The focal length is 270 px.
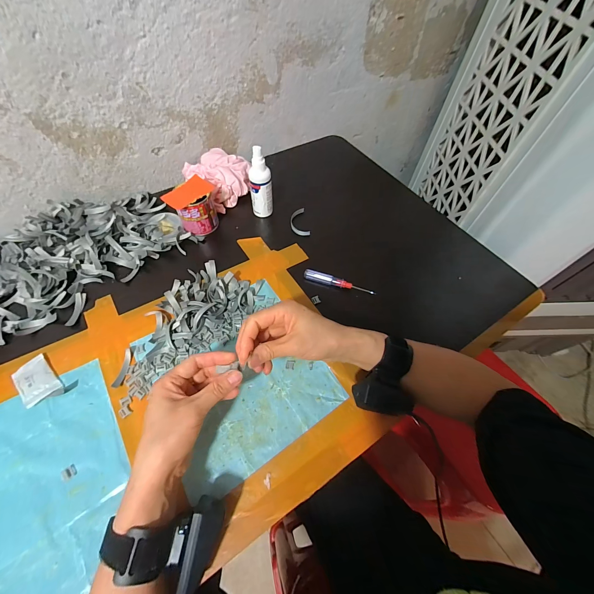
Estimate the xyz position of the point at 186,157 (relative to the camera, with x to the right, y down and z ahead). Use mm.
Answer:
(-227, -287, 551)

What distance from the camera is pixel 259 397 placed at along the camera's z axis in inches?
13.95

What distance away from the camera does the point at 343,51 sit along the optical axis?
0.574 m

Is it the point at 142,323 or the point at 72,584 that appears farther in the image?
the point at 142,323

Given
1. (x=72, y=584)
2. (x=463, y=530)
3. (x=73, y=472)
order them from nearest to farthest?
1. (x=72, y=584)
2. (x=73, y=472)
3. (x=463, y=530)

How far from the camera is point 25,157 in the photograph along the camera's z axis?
41.8 cm

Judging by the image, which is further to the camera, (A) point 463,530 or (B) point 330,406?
(A) point 463,530

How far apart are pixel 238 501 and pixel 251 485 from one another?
20 millimetres

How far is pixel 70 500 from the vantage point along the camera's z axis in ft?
0.948

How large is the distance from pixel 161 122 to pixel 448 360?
60.6cm

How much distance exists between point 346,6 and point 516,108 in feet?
1.258

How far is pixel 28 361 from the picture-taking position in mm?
367

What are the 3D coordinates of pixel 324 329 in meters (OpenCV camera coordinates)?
(0.031, 0.037, 0.306)

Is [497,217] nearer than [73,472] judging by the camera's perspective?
No

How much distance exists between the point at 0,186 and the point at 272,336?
1.656 feet

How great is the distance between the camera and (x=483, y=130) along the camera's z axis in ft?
1.978

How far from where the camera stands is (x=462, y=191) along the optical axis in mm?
681

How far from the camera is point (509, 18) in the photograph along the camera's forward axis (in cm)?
53.5

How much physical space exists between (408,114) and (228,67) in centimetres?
60.2

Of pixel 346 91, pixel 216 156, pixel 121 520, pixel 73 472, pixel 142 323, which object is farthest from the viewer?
pixel 346 91

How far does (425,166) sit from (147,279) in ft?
2.871

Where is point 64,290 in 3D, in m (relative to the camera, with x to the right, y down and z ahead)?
(-0.369, -0.010, 0.424)

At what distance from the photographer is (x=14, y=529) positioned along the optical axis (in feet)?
0.903
